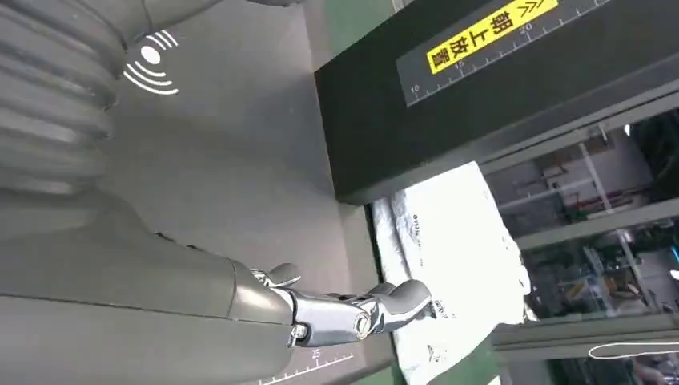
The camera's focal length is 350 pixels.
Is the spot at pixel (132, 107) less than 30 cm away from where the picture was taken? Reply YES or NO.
YES

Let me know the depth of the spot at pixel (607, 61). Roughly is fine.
Approximately 20 cm

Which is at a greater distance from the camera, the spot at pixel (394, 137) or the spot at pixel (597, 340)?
The spot at pixel (597, 340)

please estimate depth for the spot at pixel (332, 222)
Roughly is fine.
Approximately 30 cm

